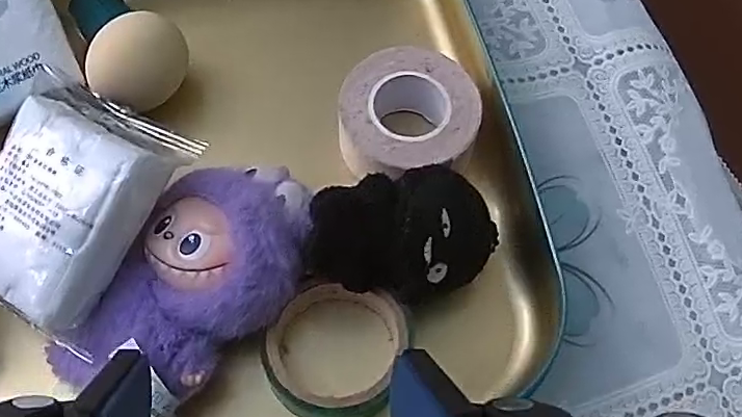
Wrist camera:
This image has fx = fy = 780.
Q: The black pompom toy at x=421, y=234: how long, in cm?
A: 5.9 cm
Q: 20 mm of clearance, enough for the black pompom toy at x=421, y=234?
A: no
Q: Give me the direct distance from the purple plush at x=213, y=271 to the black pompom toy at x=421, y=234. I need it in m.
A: 0.062 m
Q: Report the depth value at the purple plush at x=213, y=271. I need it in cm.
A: 22.9 cm
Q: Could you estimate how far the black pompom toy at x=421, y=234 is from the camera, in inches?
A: 9.0 in
